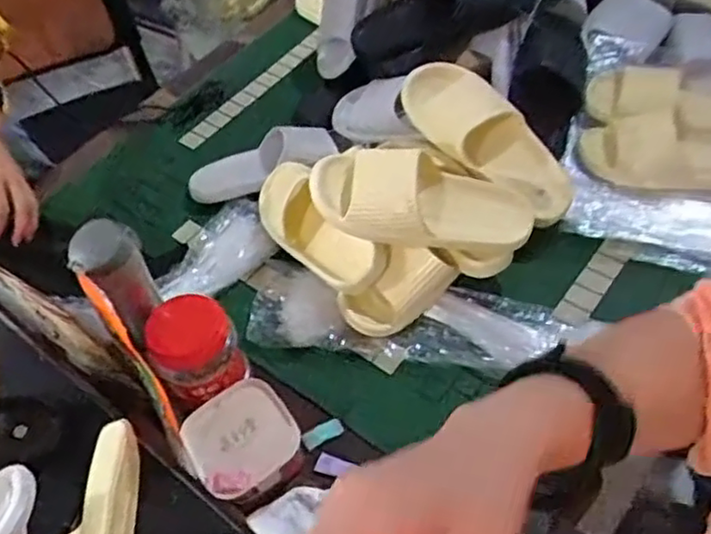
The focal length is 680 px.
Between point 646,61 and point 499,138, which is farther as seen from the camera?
point 646,61

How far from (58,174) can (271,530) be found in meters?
0.700

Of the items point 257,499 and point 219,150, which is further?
point 219,150

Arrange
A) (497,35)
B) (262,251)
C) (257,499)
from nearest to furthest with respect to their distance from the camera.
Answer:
(257,499) → (262,251) → (497,35)

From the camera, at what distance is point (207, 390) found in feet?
2.470

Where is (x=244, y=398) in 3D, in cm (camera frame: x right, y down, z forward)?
(-12.0, 14.3, 74.0)

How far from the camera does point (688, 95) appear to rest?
978 millimetres

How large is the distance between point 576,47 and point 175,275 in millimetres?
676

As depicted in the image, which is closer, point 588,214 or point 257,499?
point 257,499

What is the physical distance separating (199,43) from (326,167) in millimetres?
972

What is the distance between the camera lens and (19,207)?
893 millimetres

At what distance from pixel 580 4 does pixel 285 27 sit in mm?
517

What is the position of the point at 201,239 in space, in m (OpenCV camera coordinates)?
(-0.218, -0.038, 0.962)

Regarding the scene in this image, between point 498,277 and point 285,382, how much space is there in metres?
0.301

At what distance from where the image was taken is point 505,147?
0.893m

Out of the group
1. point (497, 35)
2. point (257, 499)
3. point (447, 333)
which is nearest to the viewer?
point (257, 499)

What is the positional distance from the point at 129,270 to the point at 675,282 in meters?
0.647

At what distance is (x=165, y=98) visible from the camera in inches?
46.52

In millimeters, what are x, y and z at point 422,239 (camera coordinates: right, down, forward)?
(79, -33, 807)

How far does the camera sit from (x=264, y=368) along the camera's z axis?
0.830 m

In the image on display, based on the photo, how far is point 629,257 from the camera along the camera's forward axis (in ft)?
2.874

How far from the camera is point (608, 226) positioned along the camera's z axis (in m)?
0.887

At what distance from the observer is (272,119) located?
3.745ft
